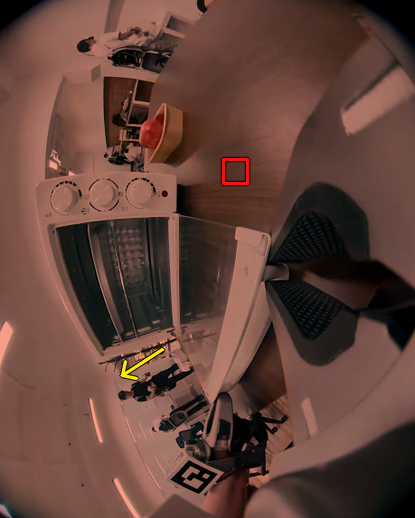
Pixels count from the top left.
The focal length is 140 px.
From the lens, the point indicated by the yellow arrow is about 321.2 cm away.
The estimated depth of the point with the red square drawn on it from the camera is 15.8 cm.
